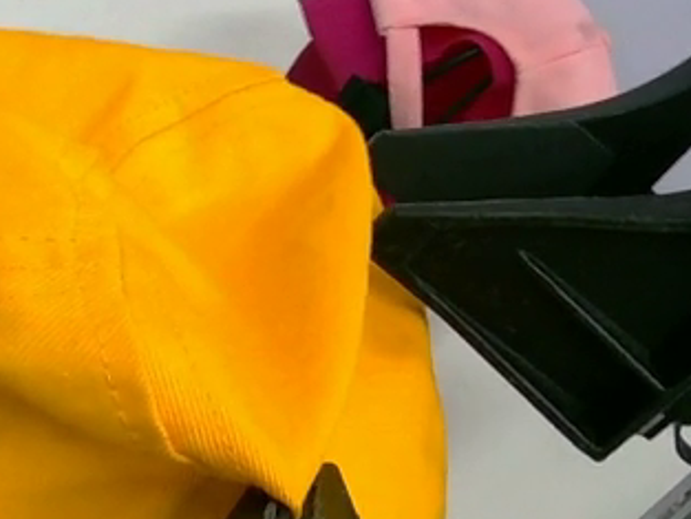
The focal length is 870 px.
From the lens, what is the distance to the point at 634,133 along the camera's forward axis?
0.862ft

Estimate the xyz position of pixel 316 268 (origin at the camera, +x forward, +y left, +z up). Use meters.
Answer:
(0.164, 0.005, -0.002)

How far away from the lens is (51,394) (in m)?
0.12

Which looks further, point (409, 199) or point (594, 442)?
point (409, 199)

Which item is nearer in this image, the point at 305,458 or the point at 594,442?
the point at 305,458

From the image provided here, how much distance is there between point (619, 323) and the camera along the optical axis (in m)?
0.21

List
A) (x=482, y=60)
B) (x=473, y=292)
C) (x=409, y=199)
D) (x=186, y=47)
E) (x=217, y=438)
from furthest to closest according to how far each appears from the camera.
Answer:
1. (x=186, y=47)
2. (x=482, y=60)
3. (x=409, y=199)
4. (x=473, y=292)
5. (x=217, y=438)

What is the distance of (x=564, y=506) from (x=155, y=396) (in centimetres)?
64.6

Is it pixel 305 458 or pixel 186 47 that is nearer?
pixel 305 458

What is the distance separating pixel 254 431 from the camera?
122mm

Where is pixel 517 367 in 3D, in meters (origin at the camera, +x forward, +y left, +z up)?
(0.214, -0.043, -0.027)

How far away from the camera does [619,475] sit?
2.493 ft

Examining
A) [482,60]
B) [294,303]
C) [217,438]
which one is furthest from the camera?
[482,60]

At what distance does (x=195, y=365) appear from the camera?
0.12 m

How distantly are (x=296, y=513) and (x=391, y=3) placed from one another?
38.7cm

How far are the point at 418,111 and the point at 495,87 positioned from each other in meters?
0.04

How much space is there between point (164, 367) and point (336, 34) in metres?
0.38

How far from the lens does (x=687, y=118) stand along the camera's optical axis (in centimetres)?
26.1

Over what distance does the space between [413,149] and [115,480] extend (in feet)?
0.53

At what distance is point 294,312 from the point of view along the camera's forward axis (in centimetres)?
15.4

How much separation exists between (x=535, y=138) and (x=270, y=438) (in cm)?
16.5

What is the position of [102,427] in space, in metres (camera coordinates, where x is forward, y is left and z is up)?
(0.120, 0.034, -0.024)

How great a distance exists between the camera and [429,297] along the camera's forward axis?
210 millimetres
